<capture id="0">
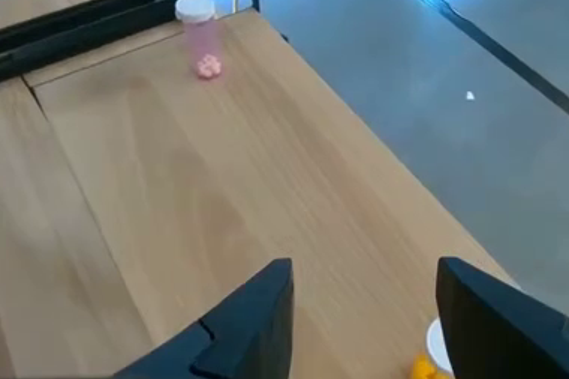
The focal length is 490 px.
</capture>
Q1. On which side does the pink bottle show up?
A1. left

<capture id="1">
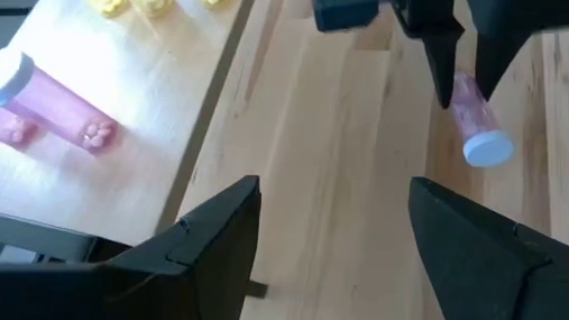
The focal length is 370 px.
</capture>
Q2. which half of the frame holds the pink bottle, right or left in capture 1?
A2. left

